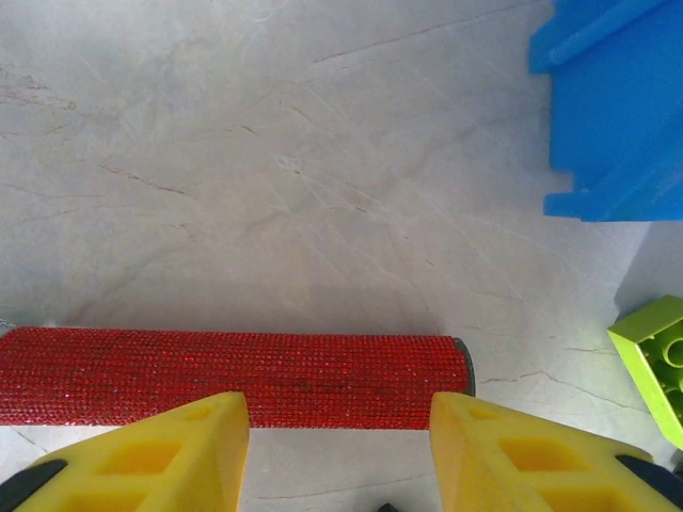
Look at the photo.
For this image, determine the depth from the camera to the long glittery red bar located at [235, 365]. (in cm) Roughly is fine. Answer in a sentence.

In this image, the depth of the long glittery red bar located at [235, 365] is roughly 16 cm.

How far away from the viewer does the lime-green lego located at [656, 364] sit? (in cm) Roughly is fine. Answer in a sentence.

The distance from the camera to the lime-green lego located at [656, 364] is 18 cm.

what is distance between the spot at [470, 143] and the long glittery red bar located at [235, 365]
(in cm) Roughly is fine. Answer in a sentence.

A string stretched from the spot at [470, 143] to the long glittery red bar located at [235, 365] would measure 14 cm.

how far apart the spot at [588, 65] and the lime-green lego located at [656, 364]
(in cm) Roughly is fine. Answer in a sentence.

A straight line from the spot at [588, 65] to the lime-green lego located at [656, 364] would be 13 cm long.

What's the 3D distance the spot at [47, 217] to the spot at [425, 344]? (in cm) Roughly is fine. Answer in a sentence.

The distance from the spot at [47, 217] to the spot at [425, 344] is 18 cm.

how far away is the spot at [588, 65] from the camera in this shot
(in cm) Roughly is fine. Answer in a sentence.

In camera coordinates, the spot at [588, 65] has a depth of 15 cm.

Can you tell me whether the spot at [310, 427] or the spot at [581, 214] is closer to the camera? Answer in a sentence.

In the depth comparison of the spot at [310, 427] and the spot at [581, 214], the closer one is the spot at [581, 214].

